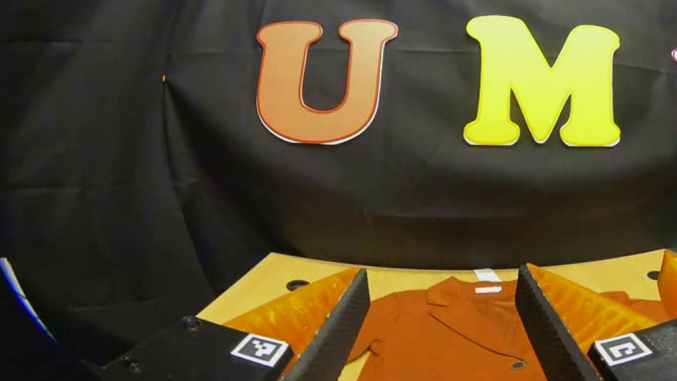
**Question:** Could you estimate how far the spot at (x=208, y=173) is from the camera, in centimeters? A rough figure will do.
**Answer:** 77 centimeters

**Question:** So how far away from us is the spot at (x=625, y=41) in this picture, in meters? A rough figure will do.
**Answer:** 0.41 meters

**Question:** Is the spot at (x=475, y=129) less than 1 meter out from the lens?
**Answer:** yes

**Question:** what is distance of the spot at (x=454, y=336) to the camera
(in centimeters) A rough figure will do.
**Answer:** 46 centimeters

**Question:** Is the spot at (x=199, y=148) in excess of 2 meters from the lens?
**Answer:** no

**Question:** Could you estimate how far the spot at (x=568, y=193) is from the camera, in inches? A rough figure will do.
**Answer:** 21 inches

